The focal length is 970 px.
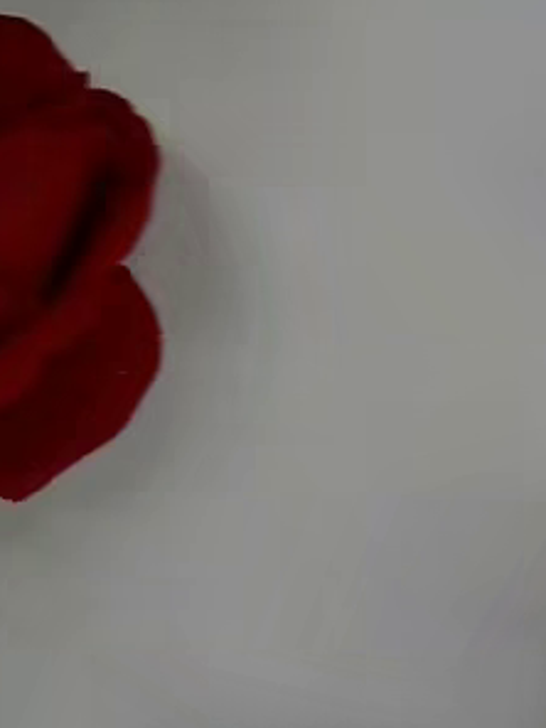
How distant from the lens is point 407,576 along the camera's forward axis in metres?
0.220

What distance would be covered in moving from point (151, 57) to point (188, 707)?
0.477ft

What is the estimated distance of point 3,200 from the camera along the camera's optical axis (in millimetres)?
138

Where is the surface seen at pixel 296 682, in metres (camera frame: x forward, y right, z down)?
(0.226, 0.005, 0.073)

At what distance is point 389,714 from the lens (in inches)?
9.03

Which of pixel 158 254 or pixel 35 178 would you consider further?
pixel 158 254

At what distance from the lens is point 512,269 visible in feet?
0.666

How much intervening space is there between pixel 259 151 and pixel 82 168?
0.056 meters

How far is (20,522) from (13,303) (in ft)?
0.269

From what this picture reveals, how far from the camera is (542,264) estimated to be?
203mm

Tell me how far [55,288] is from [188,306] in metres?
0.051

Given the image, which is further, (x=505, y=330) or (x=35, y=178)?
(x=505, y=330)

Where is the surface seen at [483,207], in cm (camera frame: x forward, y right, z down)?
(19.9, 4.2, -3.1)

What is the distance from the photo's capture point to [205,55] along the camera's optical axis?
18.8 centimetres

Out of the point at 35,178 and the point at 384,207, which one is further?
the point at 384,207

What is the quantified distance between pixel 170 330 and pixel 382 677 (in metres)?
0.094

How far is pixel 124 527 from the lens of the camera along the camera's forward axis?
0.213 meters

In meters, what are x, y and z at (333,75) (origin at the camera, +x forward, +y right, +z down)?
(0.190, 0.012, -0.057)

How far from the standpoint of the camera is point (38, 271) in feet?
0.484

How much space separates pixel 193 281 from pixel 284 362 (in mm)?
26

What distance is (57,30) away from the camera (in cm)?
18.4
